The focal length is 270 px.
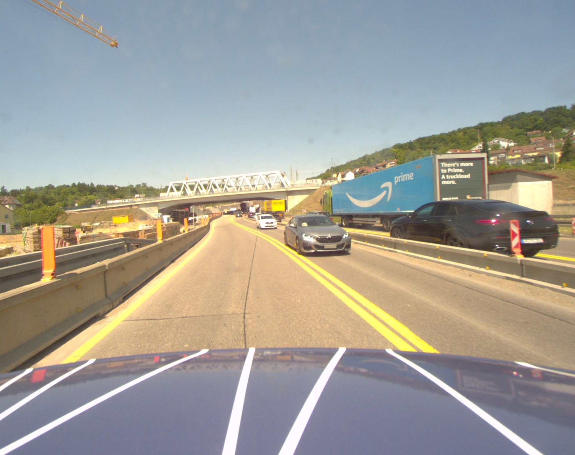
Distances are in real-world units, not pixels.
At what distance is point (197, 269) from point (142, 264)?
2.15 metres

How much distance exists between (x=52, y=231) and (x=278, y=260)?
14.1 meters

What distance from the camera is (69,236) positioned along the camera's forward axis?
1299 centimetres

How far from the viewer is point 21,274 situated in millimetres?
3364

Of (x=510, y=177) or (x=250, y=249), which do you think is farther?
(x=510, y=177)

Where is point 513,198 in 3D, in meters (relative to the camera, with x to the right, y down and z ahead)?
(21.54, -2.94, 29.06)

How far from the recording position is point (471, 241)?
7843 mm

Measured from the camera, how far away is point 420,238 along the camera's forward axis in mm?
9752

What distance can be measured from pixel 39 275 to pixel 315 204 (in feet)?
231

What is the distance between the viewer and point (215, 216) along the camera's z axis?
66054 millimetres

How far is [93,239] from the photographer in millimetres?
18239

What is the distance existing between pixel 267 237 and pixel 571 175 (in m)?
76.0

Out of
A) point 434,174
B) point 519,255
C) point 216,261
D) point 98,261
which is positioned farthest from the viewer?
point 434,174

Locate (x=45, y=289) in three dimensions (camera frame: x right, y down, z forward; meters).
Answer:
(-3.07, 0.79, 3.02)

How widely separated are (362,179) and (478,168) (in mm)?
8058

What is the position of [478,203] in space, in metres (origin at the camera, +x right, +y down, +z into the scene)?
(8.61, -1.13, 13.54)

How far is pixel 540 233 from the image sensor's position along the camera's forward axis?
21.4ft

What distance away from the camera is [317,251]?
1057cm

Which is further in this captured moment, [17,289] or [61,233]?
[61,233]

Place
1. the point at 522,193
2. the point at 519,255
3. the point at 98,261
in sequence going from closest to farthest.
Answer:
1. the point at 98,261
2. the point at 519,255
3. the point at 522,193

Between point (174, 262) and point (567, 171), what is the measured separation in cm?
8565

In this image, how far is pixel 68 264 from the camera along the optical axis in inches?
165

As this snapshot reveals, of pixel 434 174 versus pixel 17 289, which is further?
pixel 434 174
